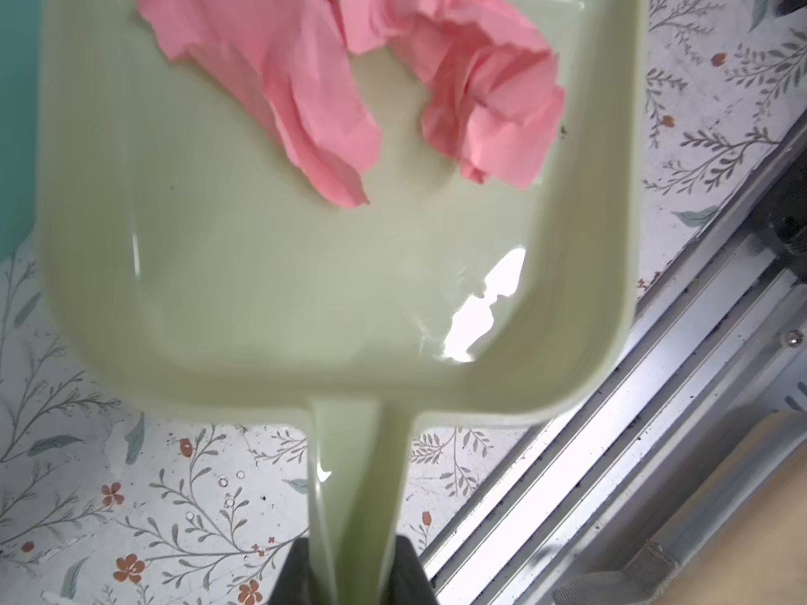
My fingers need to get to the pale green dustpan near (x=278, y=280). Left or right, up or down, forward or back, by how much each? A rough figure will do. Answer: left 2 cm / up 6 cm / forward 3 cm
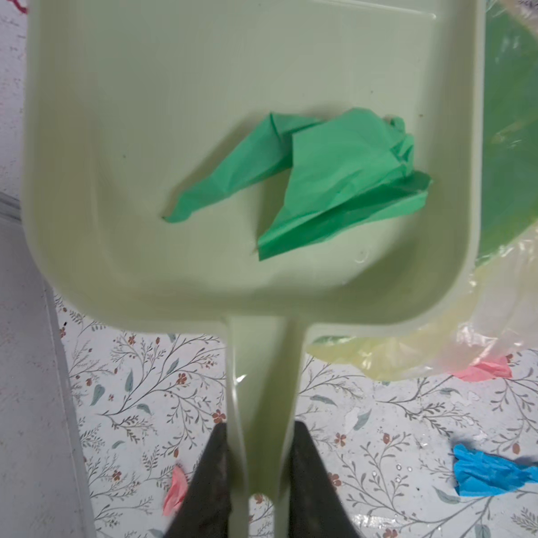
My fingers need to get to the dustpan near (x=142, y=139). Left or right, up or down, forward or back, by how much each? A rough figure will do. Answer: left 4 cm / up 8 cm / forward 5 cm
